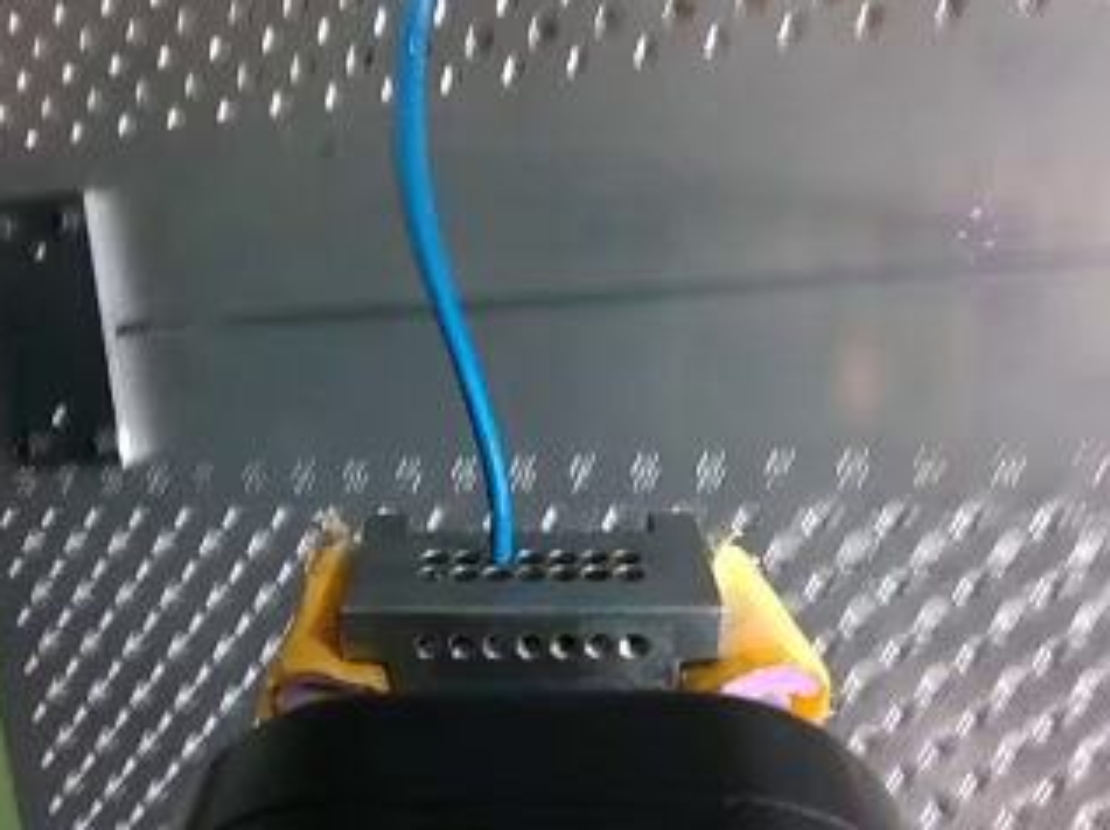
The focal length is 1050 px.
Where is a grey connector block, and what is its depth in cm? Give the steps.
Position in the image: (530, 586)
Opposite edges: (341, 604), (719, 604)
Size in pixels = 719 - 341 = 378 px
True size ≈ 3.9 cm
Distance from the camera = focal length * true size / size in pixels = 1050 * 3.9 / 378 = 10.8 cm
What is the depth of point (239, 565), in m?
0.377
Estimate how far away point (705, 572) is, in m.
0.115
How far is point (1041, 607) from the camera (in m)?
0.292
